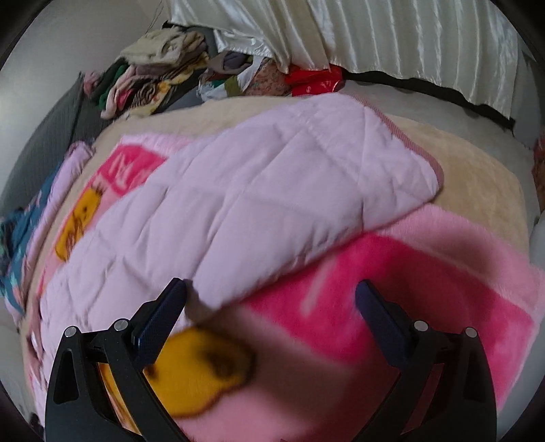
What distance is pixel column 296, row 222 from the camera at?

95 mm

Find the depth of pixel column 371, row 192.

95 mm

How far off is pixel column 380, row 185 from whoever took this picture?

96 mm

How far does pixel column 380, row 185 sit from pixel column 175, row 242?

115 mm

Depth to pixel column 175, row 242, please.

109 mm

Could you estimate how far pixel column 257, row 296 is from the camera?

105 mm

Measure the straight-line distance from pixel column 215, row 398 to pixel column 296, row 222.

103 mm

